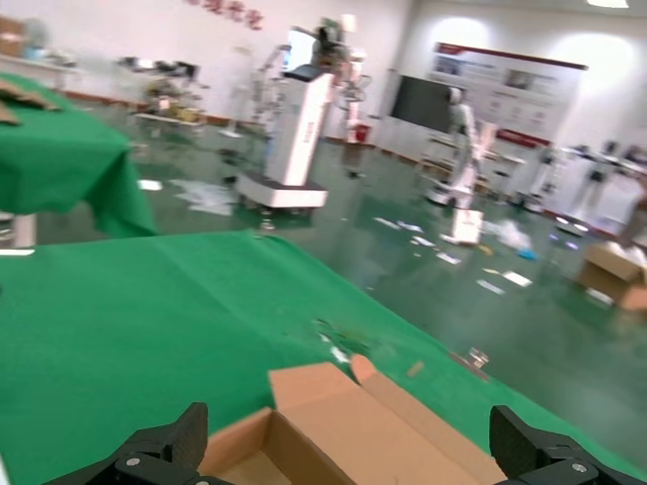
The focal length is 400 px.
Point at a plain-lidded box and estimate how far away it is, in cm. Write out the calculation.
Location: (608, 273)
Edge pixels: (608, 295), (627, 260)
Span in the image = √((627 − 608)² + (295 − 260)²) = 40 px
Actual span ≈ 35.1 cm
Depth = focal length × actual span / span in the image = 400 × 35.1 / 40 = 351.0 cm
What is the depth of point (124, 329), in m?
0.505
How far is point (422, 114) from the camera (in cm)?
647.3
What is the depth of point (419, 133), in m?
6.532
